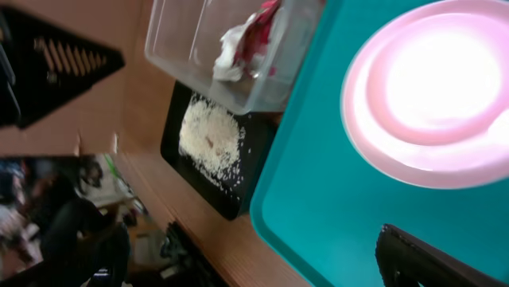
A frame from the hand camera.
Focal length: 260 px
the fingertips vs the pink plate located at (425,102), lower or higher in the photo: lower
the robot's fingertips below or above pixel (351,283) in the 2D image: above
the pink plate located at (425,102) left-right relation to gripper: right
